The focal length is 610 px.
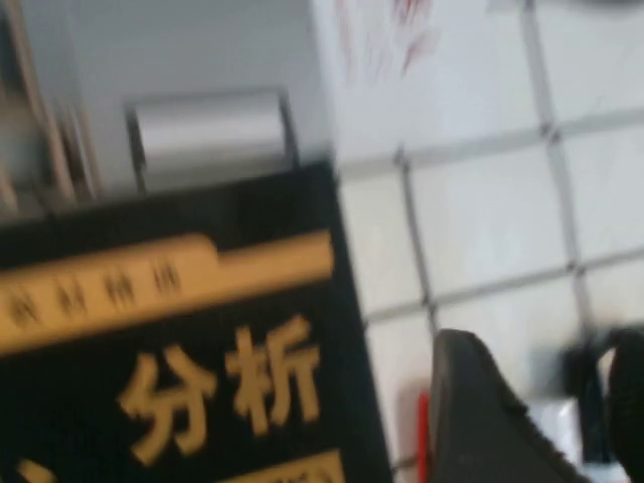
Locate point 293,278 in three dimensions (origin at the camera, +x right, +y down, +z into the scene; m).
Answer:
(-0.005, 0.007, 0.136)

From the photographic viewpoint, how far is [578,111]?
0.620 ft

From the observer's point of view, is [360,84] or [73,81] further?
[360,84]

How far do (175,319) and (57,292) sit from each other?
24 millimetres

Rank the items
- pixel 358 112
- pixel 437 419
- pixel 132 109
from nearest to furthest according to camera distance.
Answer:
pixel 437 419, pixel 132 109, pixel 358 112

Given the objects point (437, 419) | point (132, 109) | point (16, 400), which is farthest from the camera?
point (132, 109)

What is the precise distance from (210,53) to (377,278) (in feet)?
0.250

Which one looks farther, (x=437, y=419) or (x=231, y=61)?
(x=231, y=61)

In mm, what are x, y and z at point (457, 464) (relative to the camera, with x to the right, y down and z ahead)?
(16, 24, 69)

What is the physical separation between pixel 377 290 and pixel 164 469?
0.075m

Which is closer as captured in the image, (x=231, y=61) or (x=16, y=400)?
(x=16, y=400)

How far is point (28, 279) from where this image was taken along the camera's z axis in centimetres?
12.6

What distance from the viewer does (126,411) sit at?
0.129 m

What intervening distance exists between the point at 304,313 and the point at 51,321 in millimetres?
53

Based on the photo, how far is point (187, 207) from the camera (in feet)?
0.433

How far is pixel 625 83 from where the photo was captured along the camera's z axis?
0.631ft

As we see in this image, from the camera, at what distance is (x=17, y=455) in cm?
12.4

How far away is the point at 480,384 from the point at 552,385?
96 millimetres

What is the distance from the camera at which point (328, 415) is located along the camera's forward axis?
137 millimetres

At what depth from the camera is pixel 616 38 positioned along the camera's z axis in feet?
0.631

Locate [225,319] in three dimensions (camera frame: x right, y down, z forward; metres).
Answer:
(-0.020, 0.015, 0.133)

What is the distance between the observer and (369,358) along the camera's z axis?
0.141 m
